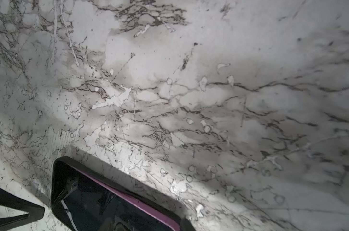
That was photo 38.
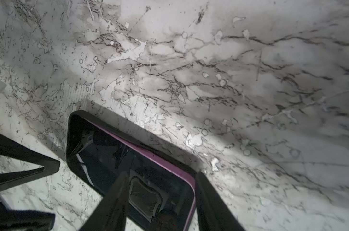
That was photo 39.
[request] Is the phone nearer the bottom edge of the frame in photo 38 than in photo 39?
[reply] yes
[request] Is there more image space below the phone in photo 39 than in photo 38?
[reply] yes
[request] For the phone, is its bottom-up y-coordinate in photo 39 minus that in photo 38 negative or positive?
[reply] positive
